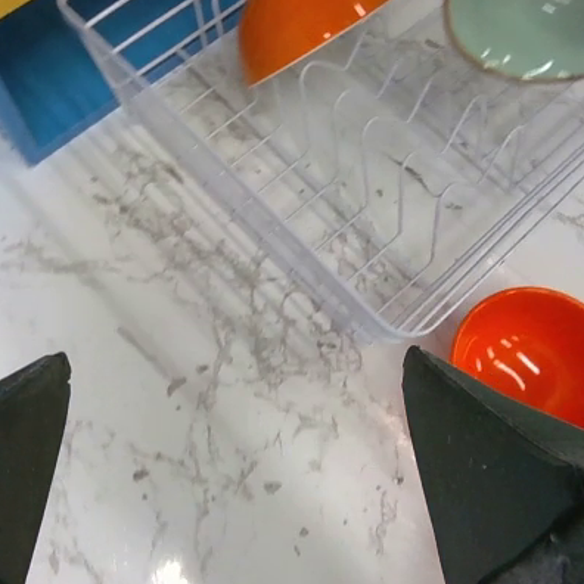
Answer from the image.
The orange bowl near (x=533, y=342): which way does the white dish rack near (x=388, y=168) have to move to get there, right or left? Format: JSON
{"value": "right"}
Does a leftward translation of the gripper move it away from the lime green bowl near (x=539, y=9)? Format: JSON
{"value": true}
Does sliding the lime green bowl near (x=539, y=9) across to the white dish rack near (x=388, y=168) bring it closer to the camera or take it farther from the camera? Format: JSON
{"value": "farther"}
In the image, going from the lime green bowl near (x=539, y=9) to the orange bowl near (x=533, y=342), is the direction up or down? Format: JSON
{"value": "down"}
